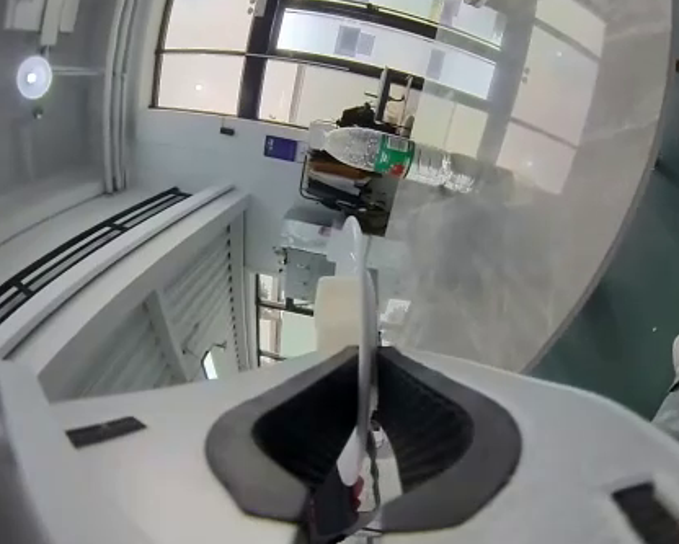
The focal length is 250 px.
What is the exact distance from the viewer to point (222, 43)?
2.520 metres

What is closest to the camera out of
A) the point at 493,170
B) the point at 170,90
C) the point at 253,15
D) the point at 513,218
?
the point at 513,218

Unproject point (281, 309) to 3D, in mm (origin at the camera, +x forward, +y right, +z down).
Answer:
(4870, -1134, 745)

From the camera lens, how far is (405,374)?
86 millimetres

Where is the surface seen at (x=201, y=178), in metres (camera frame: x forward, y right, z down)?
(3.505, -2.225, -1.398)

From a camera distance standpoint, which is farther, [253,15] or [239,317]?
[239,317]

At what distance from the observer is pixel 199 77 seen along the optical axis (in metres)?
2.807

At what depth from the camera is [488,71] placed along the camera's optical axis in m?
0.231

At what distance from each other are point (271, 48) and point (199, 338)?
4377mm

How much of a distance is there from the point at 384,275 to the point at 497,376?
680 millimetres

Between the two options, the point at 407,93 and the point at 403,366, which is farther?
the point at 407,93

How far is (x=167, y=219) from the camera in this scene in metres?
2.458

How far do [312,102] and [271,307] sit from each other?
12.332 feet

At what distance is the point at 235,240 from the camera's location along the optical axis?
3958 mm

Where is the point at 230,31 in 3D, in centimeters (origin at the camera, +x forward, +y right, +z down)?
(242.1, -169.7, -334.2)

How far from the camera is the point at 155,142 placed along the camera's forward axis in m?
3.207

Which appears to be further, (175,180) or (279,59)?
(175,180)

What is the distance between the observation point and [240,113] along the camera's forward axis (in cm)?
309.8

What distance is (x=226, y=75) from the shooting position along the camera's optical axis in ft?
9.165

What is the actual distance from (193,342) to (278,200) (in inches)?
96.55

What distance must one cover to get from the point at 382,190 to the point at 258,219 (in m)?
2.009

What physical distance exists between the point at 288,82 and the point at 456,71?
3514 mm

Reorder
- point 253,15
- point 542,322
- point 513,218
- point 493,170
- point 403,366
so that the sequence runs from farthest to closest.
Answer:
point 253,15 > point 493,170 > point 513,218 > point 542,322 > point 403,366
